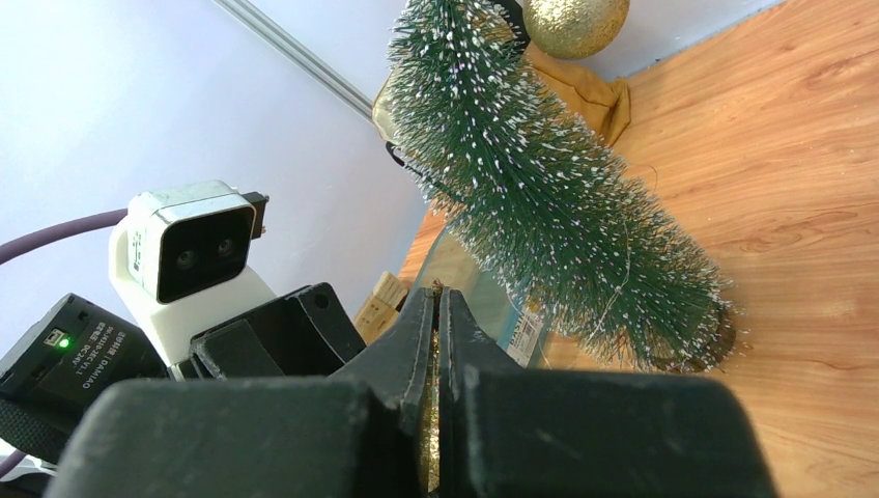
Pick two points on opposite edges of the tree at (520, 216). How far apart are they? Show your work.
Real size ≈ 9.0 cm
Edges: (474, 256), (603, 147)
Size in the image = sqrt((603 - 474)^2 + (256 - 147)^2) = 169 px
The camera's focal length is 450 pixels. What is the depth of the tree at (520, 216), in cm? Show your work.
Depth = focal length * real size / size in the image = 450 * 9.0 / 169 = 24.0 cm
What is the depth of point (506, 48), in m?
0.189
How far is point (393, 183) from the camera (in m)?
1.063
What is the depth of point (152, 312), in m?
0.177
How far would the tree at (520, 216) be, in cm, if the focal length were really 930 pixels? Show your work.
Depth = focal length * real size / size in the image = 930 * 9.0 / 169 = 49.5 cm
